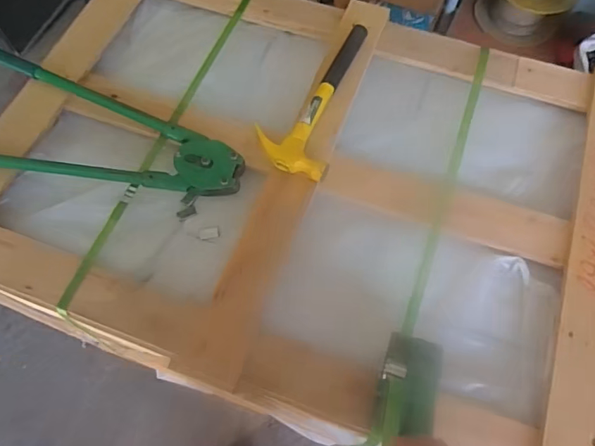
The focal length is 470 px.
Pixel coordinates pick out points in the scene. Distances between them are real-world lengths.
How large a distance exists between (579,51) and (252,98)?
122.6cm

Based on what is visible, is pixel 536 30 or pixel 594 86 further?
pixel 536 30

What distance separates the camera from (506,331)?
669 mm

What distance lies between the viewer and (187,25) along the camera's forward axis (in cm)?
95.5

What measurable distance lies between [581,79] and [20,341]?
5.594 ft

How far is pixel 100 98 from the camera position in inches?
32.44

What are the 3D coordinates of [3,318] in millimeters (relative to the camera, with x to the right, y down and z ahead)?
(-969, 315, 1535)

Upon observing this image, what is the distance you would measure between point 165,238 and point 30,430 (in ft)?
3.676

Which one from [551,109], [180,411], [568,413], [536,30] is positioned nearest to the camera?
[568,413]

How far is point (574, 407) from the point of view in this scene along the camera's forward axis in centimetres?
60.0

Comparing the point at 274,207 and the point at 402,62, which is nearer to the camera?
the point at 274,207

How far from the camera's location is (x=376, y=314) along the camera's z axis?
2.304 ft

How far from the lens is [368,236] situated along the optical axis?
73.6 cm

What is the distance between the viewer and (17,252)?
0.766m

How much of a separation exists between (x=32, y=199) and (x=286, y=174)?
431 mm

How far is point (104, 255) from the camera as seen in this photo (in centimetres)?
71.8

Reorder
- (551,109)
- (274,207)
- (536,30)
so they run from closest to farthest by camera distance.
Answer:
1. (274,207)
2. (551,109)
3. (536,30)

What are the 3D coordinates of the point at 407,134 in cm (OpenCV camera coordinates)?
(20.7, -16.8, 87.8)

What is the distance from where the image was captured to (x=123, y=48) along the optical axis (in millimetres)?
911

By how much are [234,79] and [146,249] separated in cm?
34.9

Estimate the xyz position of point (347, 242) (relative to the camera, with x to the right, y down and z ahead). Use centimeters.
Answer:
(7.9, 3.1, 73.6)

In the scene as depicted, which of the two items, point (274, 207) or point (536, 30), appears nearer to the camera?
point (274, 207)

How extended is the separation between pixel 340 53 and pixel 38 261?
0.630 m
